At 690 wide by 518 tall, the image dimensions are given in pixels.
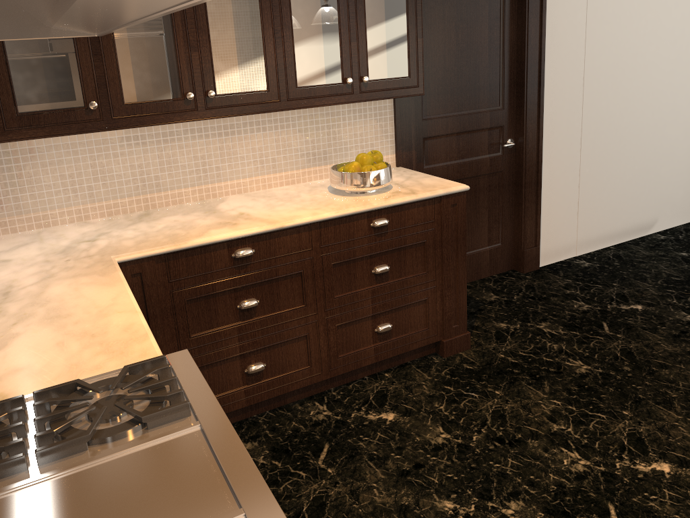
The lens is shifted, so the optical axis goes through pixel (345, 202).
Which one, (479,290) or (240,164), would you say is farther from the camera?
(479,290)

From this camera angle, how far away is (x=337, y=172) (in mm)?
2873

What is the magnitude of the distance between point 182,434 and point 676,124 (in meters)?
4.67

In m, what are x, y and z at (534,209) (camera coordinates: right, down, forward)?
(1.31, 0.05, 4.10)

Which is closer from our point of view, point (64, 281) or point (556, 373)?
point (64, 281)

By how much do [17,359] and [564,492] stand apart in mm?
1878

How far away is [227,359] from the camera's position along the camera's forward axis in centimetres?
256

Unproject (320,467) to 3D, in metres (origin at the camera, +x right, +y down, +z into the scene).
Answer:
(-0.10, 1.06, 2.38)

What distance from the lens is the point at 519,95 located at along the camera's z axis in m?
3.90

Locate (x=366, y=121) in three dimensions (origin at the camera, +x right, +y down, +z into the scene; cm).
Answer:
(12, -46, 334)

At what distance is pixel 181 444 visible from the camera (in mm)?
1133

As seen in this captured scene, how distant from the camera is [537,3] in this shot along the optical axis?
3739 millimetres

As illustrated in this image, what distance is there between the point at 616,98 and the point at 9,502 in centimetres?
431

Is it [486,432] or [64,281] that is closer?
[64,281]

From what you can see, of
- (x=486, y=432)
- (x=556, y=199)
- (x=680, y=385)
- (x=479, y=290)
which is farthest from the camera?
(x=556, y=199)

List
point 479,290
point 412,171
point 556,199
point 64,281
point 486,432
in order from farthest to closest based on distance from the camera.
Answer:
point 556,199 → point 479,290 → point 412,171 → point 486,432 → point 64,281

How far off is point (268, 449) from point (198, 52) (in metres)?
1.70

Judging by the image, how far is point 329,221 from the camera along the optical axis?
2.65 metres

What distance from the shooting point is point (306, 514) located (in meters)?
2.14

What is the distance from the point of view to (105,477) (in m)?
1.06

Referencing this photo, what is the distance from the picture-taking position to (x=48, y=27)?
120 centimetres

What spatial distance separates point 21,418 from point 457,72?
3072mm

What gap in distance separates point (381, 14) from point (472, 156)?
1.31 meters
